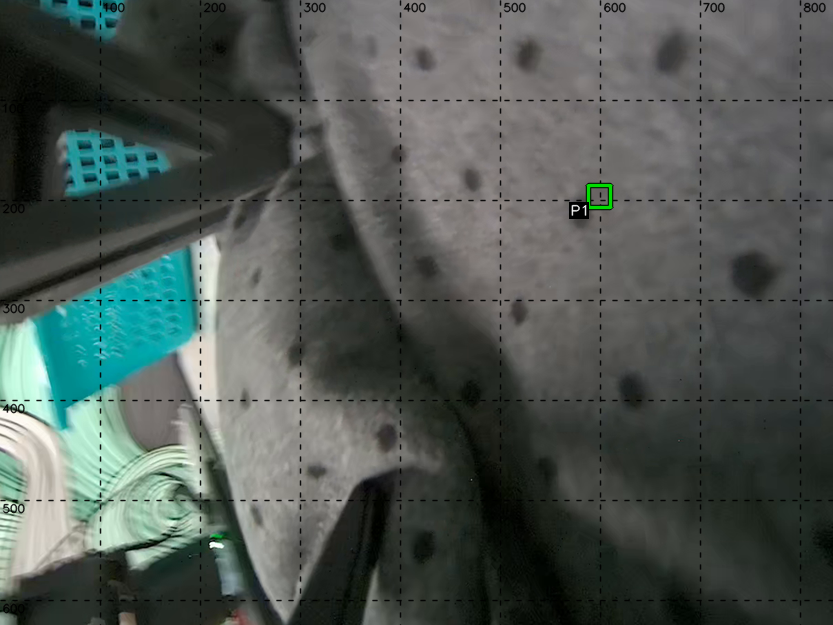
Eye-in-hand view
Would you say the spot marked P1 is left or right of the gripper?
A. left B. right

B. right

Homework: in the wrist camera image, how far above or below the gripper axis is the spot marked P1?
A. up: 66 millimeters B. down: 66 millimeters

A. up: 66 millimeters

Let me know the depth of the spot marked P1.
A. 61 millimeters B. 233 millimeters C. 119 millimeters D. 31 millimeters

A. 61 millimeters

